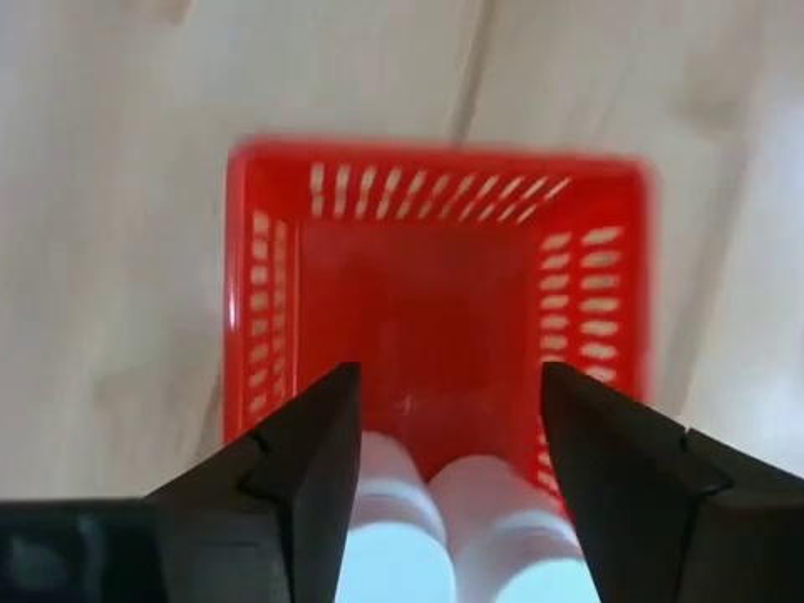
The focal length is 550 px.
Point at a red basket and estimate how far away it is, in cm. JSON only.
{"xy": [439, 265], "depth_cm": 19.3}
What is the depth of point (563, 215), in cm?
18.0
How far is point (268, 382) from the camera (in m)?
0.154
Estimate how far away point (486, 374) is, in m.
0.198
